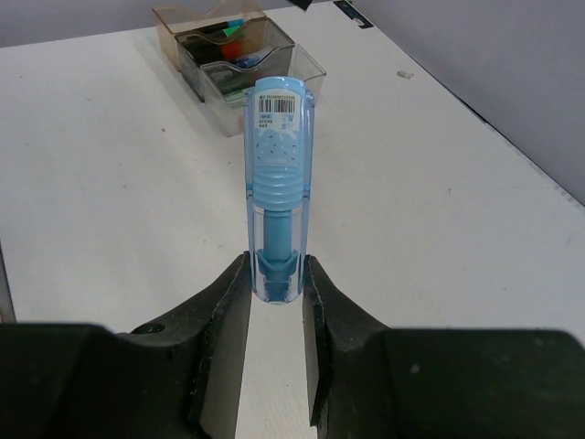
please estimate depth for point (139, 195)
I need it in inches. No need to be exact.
roughly 17 inches
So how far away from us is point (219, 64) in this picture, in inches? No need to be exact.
roughly 20 inches
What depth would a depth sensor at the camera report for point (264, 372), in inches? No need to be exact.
roughly 13 inches
